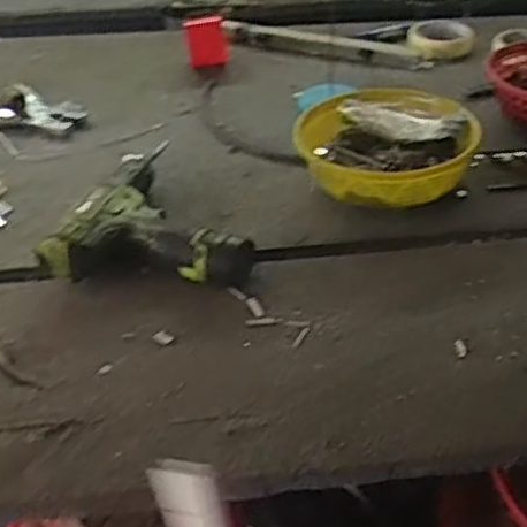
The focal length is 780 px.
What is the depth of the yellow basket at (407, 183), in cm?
86.3
